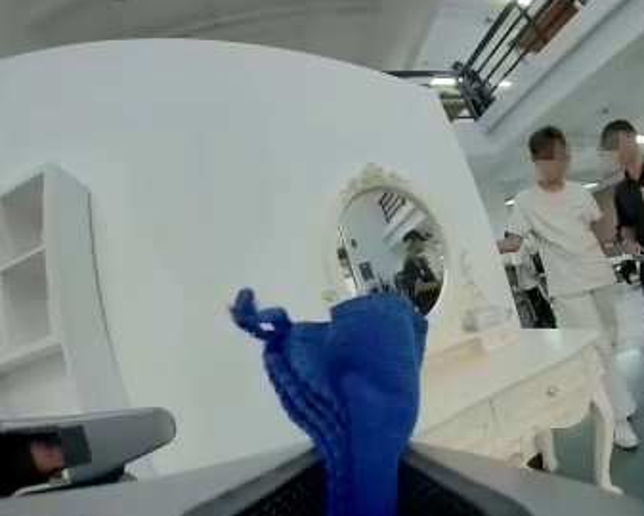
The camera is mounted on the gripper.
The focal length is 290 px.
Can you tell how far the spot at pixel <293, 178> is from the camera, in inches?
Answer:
44.0 in
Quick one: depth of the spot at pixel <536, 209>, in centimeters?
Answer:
124.6 cm
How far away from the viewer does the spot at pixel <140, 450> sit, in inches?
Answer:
5.2 in
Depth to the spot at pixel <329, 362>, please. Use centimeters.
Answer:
9.0 cm
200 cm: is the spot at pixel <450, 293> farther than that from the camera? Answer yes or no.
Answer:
no
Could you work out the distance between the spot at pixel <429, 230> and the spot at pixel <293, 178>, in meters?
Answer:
0.591 m
